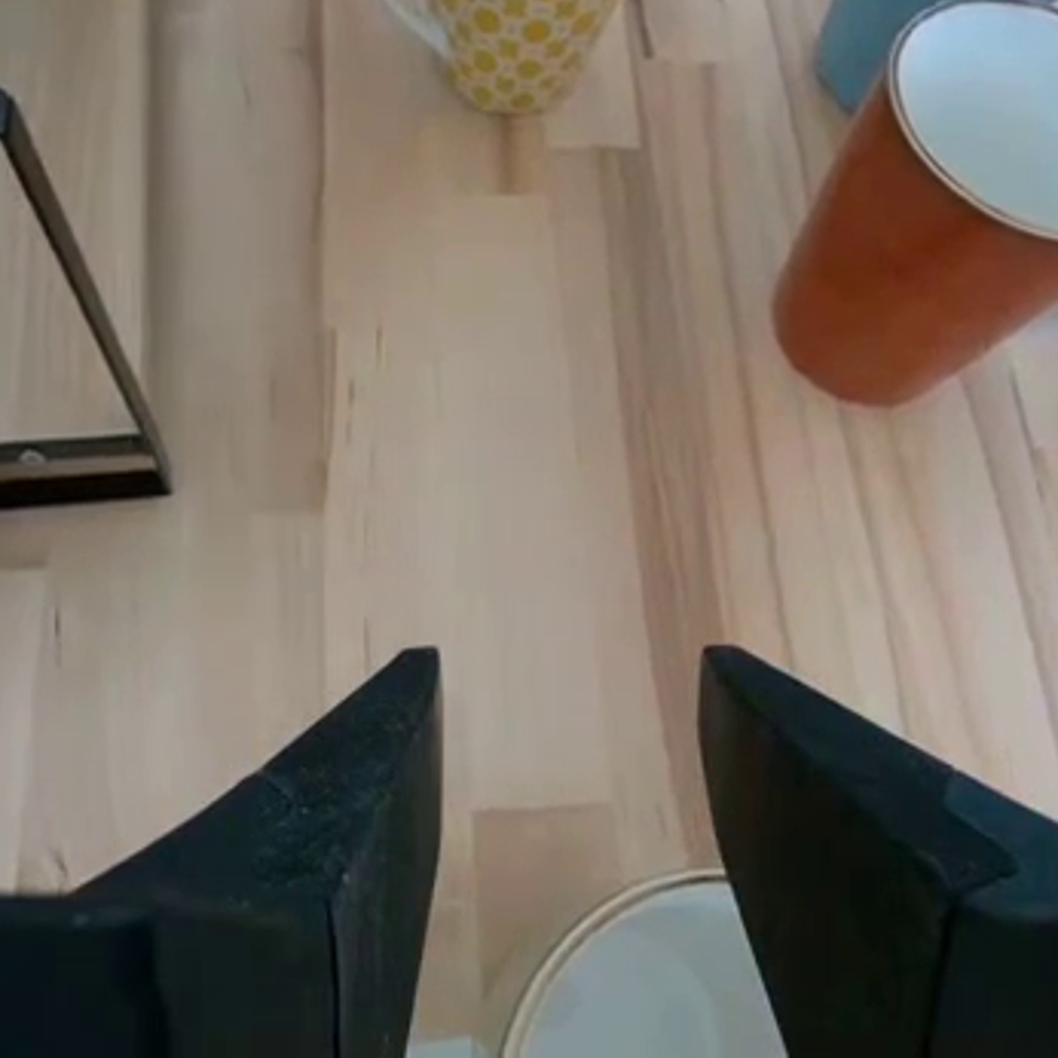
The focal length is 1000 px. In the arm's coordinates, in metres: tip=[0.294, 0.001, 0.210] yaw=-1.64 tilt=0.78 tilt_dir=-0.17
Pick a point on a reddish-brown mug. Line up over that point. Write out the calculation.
Reddish-brown mug: at (1007, 172)
Where the gripper would land: (458, 853)
Offset right in the picture: about 0.149 m
Offset up in the picture: about 0.181 m
Picture right, in the arm's axes = (cos(yaw), sin(yaw)) = (cos(-1.64), sin(-1.64)) = (-0.069, -0.998)
Picture up, in the arm's axes = (-sin(yaw), cos(yaw)) = (0.998, -0.069)
Move = offset right * picture right + offset up * picture up = 0.149 * (-0.069, -0.998) + 0.181 * (0.998, -0.069) = (0.170, -0.161) m
Target = tip + move = (0.294, 0.001) + (0.170, -0.161) = (0.464, -0.160) m
Distance to move = sqrt(0.170^2 + (-0.161)^2) = 0.234 m
Lined up to begin with (within 0.02 m)? 0.234 >= 0.02, so no
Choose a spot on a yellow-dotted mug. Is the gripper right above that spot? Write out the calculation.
Yellow-dotted mug: at (512, 29)
Where the gripper would land: (458, 853)
Offset right in the picture: about 0.010 m
Offset up in the picture: about 0.288 m
Picture right, in the arm's axes = (cos(yaw), sin(yaw)) = (cos(-1.64), sin(-1.64)) = (-0.069, -0.998)
Picture up, in the arm's axes = (-sin(yaw), cos(yaw)) = (0.998, -0.069)
Move = offset right * picture right + offset up * picture up = 0.010 * (-0.069, -0.998) + 0.288 * (0.998, -0.069) = (0.287, -0.030) m
Target = tip + move = (0.294, 0.001) + (0.287, -0.030) = (0.581, -0.029) m
Distance to move = sqrt(0.287^2 + (-0.030)^2) = 0.289 m
Lined up (within 0.02 m)? 0.289 >= 0.02, so no
